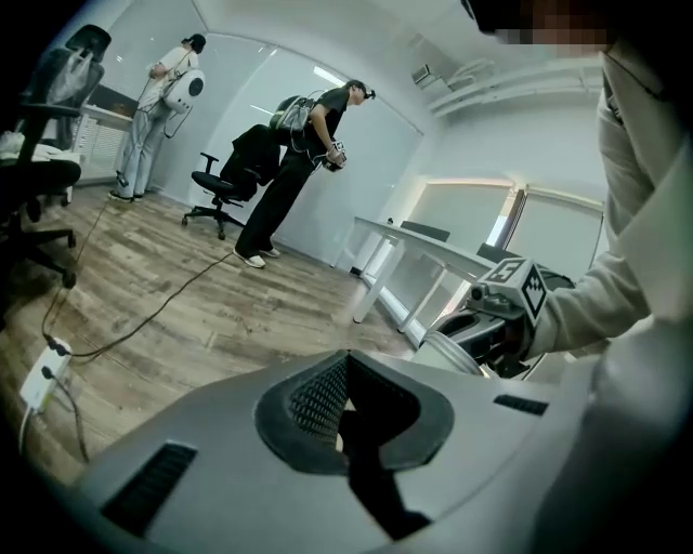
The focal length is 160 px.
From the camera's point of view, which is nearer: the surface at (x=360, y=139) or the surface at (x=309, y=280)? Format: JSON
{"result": "surface at (x=309, y=280)"}
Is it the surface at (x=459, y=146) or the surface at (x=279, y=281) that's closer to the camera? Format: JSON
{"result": "surface at (x=279, y=281)"}
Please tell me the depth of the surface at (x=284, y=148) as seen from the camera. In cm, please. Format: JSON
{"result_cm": 147}
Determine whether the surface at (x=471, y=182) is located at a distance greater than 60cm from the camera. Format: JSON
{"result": true}
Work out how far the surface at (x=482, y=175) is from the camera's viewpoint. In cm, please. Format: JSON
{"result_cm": 118}
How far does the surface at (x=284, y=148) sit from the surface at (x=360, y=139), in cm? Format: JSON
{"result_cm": 91}
